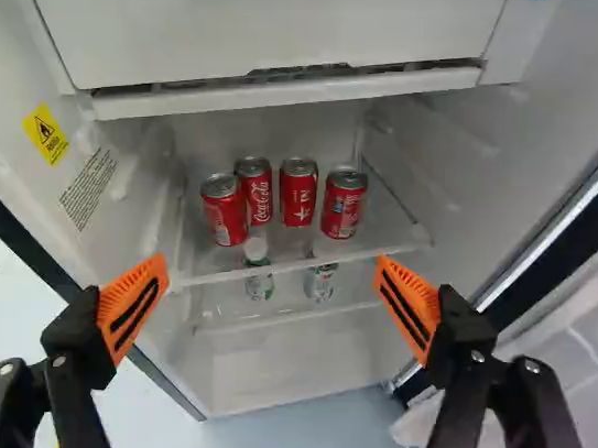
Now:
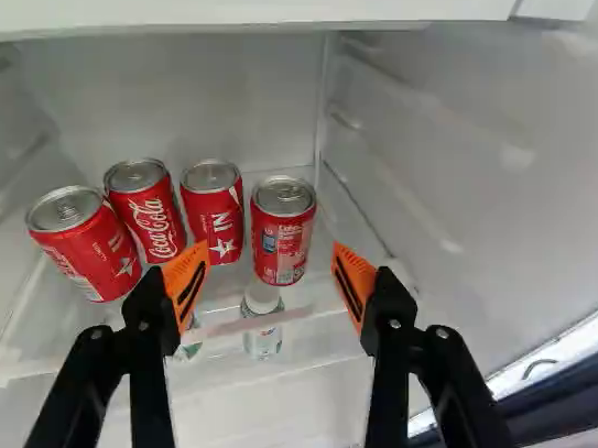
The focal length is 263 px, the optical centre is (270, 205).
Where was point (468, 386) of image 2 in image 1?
on the gripper
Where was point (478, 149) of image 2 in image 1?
[468, 147]
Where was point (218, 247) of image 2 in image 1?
[300, 213]
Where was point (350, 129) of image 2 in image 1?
[385, 134]
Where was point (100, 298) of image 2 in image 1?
[229, 244]
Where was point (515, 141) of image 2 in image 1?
[488, 142]
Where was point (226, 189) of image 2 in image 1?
[310, 174]
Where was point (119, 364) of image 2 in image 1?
on the gripper
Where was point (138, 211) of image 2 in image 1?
[255, 189]
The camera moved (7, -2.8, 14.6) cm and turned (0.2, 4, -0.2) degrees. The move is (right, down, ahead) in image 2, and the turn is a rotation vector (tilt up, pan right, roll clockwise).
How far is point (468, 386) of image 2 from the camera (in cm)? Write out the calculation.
In image 1: it moves with the camera, so can't triangulate
Depth by eye ≈ 9.2 cm
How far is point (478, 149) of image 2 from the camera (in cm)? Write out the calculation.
In image 1: (468, 147)
Lens distortion: small
Without the rotation = (468, 147) rotated by (-0.2, -4, 0.2) degrees = (441, 151)
Shift in x = 441 − 478 = -37 px
Pixels from centre = 441 − 270 = 171 px
Depth = (focal length × move right − pixels from centre × move ahead) / shift = (263 × 7 − 171 × 14.6) / (-37) = (1841 − 2496.6) / (-37) = -655.6 / (-37) = 17.7 cm
